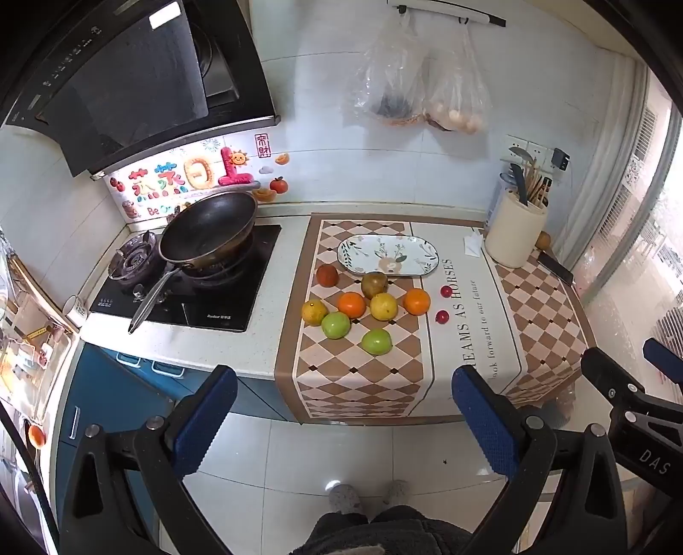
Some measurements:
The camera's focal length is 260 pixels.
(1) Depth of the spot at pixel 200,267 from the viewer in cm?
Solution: Approximately 57.7 centimeters
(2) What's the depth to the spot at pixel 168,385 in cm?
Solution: Approximately 83.3 centimeters
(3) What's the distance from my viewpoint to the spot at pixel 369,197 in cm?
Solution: Approximately 82.4 centimeters
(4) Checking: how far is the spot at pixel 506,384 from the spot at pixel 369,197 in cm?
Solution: Approximately 68.9 centimeters
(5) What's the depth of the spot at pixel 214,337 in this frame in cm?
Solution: Approximately 57.5 centimeters
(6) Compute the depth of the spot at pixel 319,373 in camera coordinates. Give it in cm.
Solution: Approximately 51.6 centimeters
